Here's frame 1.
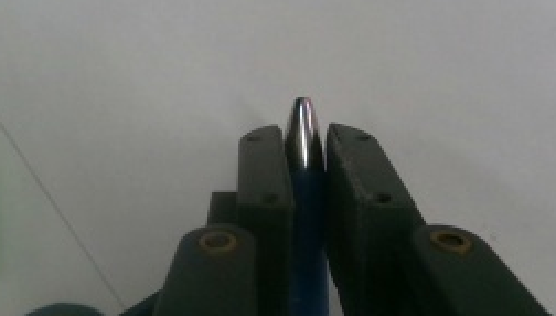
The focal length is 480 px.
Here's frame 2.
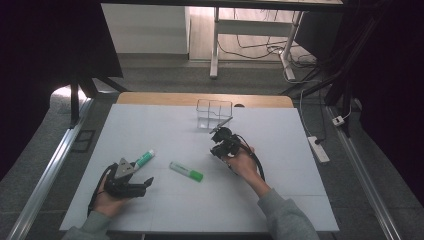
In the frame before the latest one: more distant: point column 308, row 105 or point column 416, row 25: point column 416, row 25
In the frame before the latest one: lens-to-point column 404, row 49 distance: 13.9 centimeters
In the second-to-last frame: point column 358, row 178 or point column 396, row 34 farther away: point column 396, row 34
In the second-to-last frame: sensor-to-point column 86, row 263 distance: 13.0 centimeters
